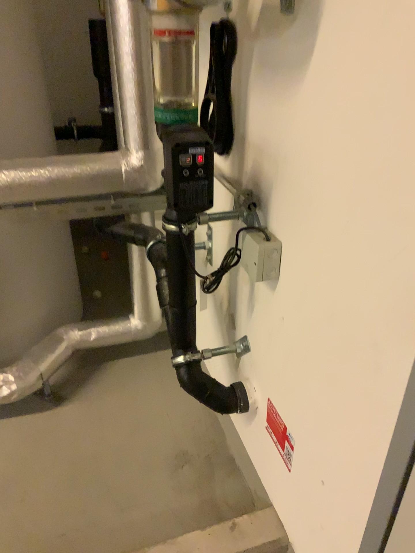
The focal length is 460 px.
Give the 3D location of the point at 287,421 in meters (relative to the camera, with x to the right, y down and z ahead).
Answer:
(0.17, 0.31, 0.95)

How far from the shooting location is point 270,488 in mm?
1112

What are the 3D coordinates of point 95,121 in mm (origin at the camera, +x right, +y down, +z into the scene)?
(-579, -777, 2396)

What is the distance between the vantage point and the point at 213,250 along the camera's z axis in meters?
1.10

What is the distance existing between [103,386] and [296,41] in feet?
4.37

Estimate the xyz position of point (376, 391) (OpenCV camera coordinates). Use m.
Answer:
(0.23, 0.16, 0.62)

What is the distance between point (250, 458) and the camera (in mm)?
1233

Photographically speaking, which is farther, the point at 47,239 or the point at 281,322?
the point at 47,239

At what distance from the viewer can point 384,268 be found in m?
0.57

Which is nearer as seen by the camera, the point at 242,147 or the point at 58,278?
the point at 242,147

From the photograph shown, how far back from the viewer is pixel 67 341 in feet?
5.21

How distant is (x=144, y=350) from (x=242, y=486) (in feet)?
2.29

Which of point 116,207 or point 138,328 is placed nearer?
point 116,207

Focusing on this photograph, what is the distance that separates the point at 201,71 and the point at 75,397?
116 cm

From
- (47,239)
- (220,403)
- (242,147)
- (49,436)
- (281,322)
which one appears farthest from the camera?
(47,239)

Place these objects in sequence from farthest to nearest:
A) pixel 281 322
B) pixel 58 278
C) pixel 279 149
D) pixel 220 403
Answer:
pixel 58 278 → pixel 220 403 → pixel 281 322 → pixel 279 149

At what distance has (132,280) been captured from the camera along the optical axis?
1727 millimetres

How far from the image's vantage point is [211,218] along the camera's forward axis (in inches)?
42.4

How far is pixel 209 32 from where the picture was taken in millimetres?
1014

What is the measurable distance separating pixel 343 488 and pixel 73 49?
89.3 inches

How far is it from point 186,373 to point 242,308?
0.67 feet

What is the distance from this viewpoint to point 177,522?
1.22 meters

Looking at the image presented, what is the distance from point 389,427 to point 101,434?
1.09m
